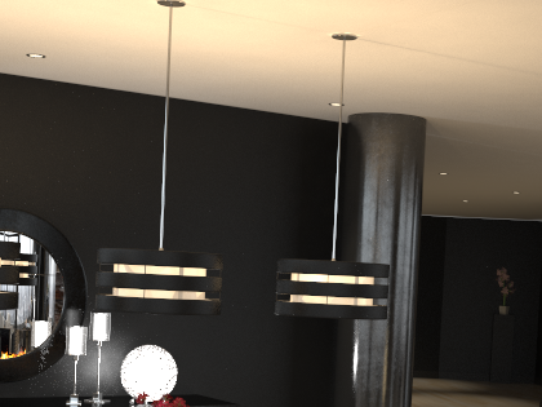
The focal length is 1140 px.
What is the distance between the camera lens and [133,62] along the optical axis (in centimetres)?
651

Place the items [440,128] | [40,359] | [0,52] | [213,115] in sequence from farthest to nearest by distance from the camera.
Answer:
[440,128], [213,115], [40,359], [0,52]

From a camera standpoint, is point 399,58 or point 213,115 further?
point 213,115

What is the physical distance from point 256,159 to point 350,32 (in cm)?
270

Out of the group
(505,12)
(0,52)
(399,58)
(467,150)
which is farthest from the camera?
(467,150)

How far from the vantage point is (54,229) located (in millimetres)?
7210

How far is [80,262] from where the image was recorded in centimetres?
729

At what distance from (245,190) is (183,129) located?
0.61m

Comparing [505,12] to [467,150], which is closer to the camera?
[505,12]

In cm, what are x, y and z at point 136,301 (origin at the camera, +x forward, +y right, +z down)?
(468, -55, 40)

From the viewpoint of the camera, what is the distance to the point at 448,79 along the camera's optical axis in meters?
6.43

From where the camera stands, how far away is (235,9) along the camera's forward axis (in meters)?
5.08

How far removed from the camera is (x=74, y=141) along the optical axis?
733 centimetres

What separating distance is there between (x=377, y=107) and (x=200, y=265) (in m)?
3.17

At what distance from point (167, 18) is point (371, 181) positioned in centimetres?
281

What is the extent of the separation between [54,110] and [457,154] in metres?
4.05

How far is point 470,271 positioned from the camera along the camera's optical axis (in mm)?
19032

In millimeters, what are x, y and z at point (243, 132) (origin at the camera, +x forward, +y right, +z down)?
(7963, -187, -479)

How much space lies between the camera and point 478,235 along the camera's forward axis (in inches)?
751

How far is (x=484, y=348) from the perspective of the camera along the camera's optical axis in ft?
62.1

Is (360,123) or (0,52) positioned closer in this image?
(0,52)

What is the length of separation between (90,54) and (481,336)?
13.7m

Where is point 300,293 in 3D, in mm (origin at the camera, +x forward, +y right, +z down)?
(5181, 132, 411)
